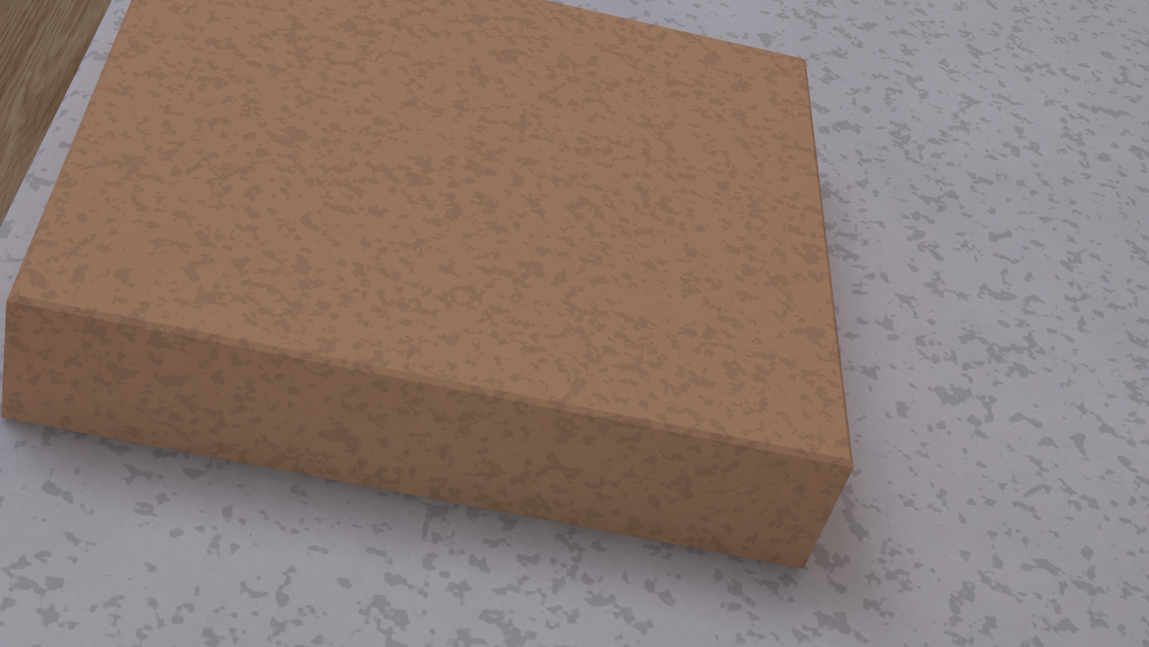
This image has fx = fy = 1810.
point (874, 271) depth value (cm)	36.1
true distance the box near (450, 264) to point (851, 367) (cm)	8.7
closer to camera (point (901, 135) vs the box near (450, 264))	box near (450, 264)
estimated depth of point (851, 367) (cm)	33.7
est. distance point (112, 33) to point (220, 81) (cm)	5.9
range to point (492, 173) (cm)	31.1
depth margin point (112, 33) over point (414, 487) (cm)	7.4
